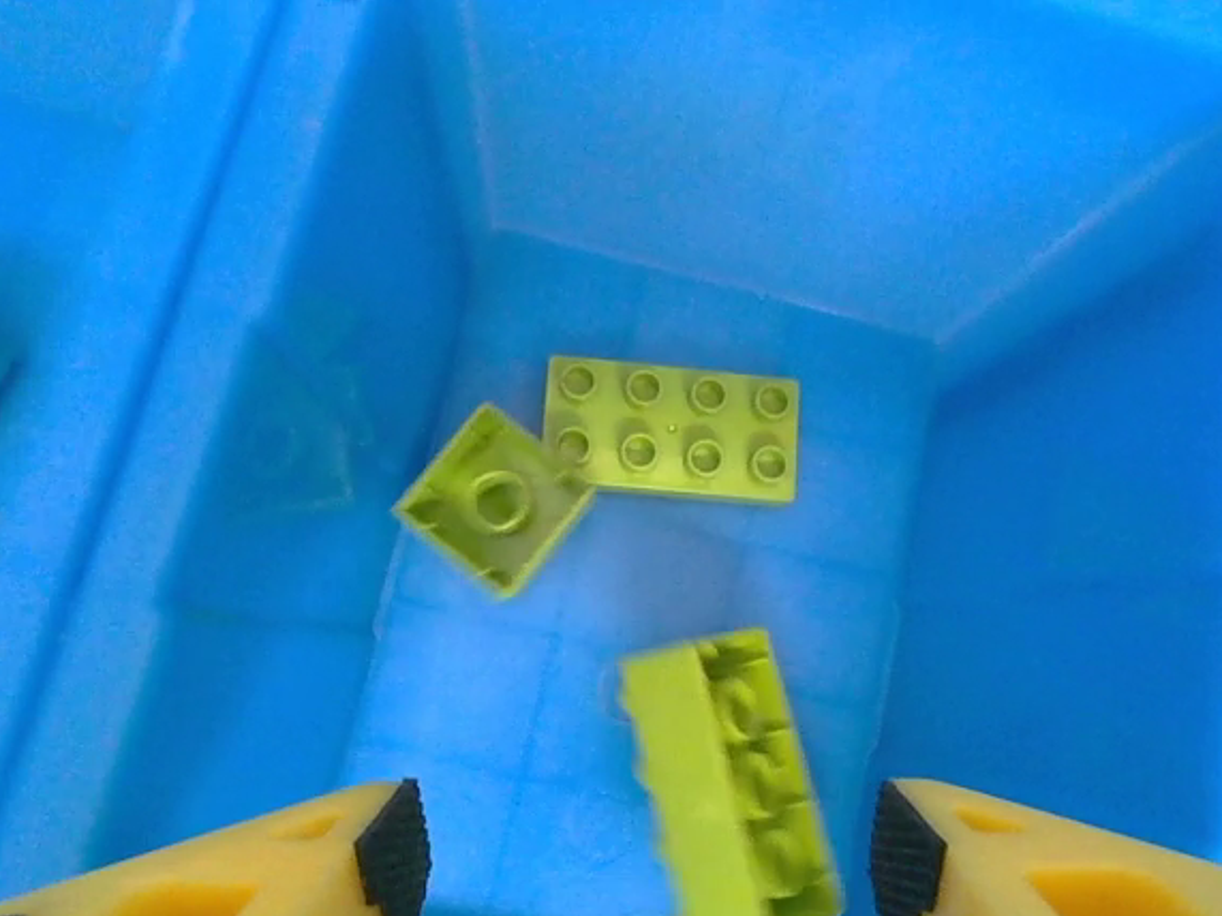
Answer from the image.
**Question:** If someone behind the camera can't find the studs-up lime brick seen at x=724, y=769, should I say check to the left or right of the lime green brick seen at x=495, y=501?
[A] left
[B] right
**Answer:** B

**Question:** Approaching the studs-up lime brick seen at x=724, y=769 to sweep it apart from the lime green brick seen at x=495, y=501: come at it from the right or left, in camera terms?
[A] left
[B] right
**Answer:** A

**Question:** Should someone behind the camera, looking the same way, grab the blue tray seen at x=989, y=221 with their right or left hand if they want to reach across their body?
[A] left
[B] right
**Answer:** A

